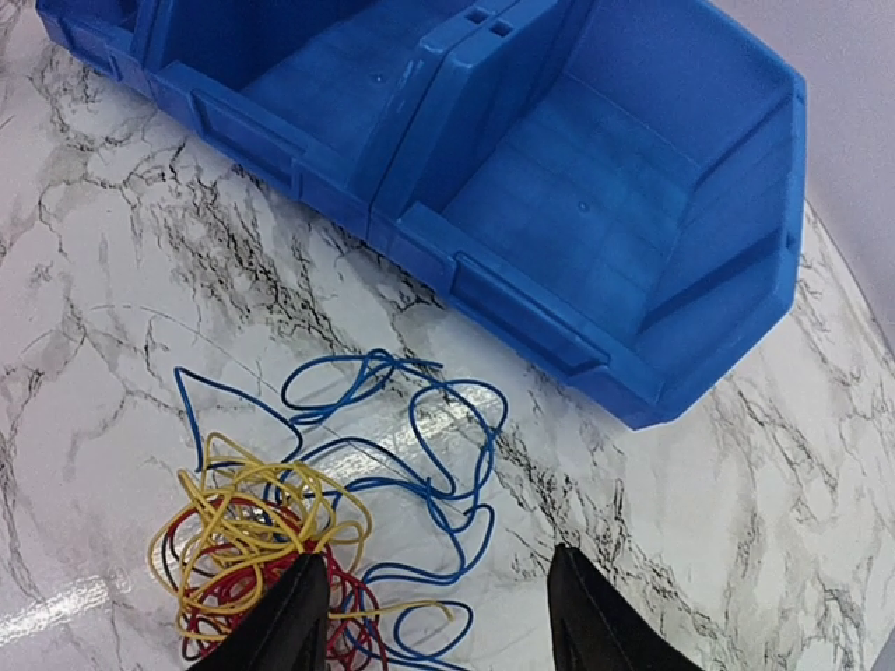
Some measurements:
the blue bin at x=582, y=167 lateral displacement:
0.093 metres right
camera depth of the blue bin at x=582, y=167:
0.284 metres
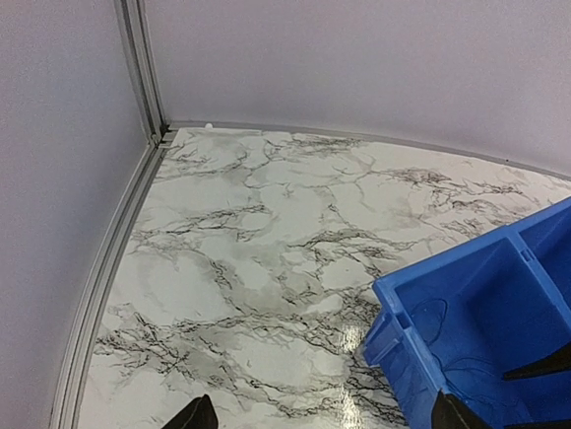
the blue bin at x=488, y=306 lateral displacement:
0.177 metres right
camera depth of the blue bin at x=488, y=306:
0.319 metres
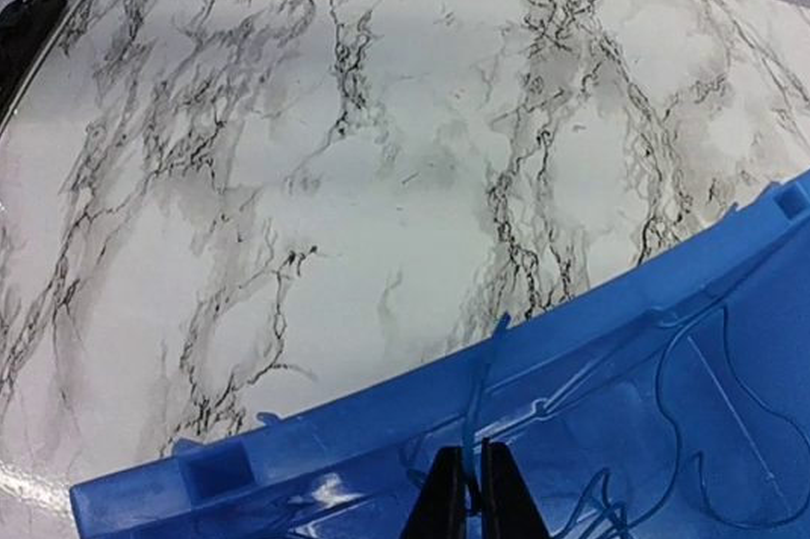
the blue bin at x=809, y=379 lateral displacement:
0.116 metres right
camera depth of the blue bin at x=809, y=379:
0.146 metres
